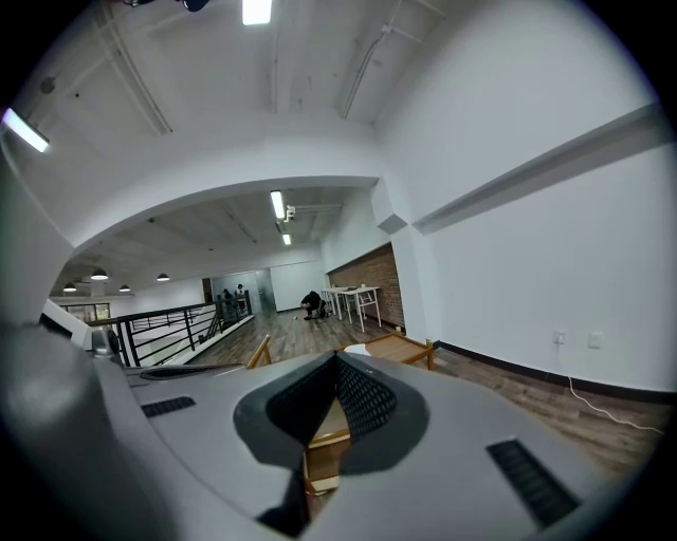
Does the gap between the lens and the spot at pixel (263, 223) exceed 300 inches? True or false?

false

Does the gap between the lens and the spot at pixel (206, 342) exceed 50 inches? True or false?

true

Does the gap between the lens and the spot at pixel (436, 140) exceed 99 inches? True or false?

false

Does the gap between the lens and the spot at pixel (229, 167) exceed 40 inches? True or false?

true

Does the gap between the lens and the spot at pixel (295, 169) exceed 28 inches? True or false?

true

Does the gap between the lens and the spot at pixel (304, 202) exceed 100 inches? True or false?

true

